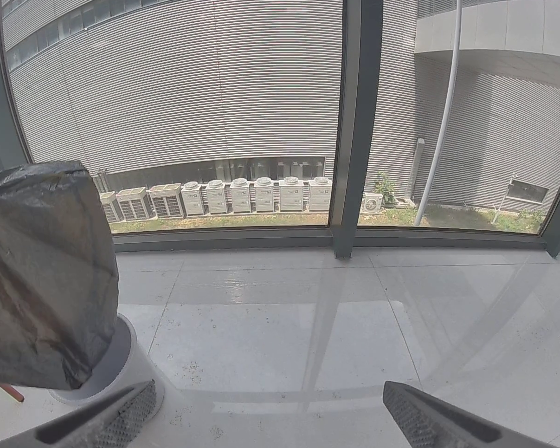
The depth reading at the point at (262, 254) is 99.4 cm.
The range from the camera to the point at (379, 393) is 49.4 cm.
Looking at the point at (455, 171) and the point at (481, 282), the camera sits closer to the point at (481, 282).
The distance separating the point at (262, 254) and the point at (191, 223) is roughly 35.9 cm.
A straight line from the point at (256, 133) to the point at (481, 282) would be 108.8 cm long.
